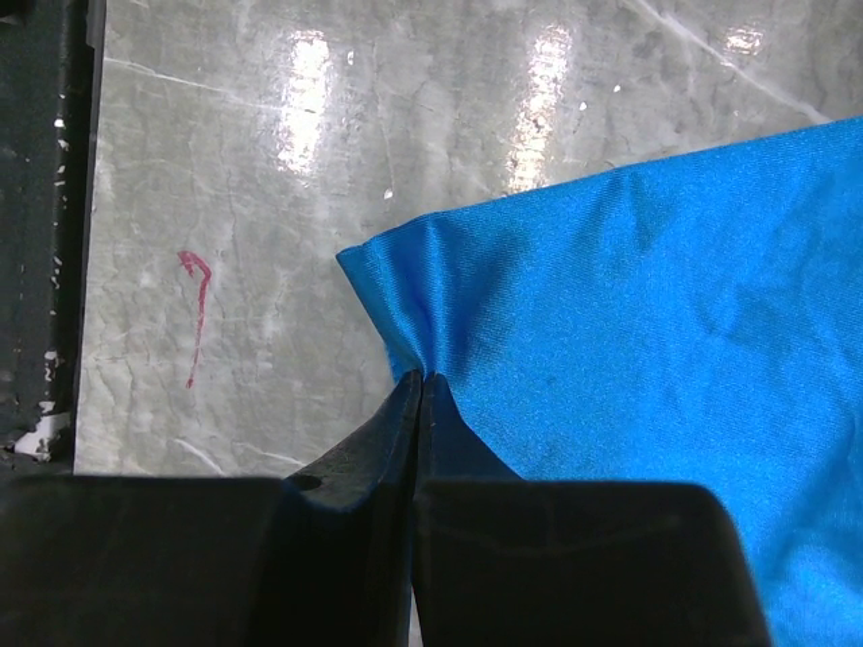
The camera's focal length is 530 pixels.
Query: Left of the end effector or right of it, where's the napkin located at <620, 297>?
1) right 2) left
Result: 1)
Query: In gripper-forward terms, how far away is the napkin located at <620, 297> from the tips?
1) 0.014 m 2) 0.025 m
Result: 2)
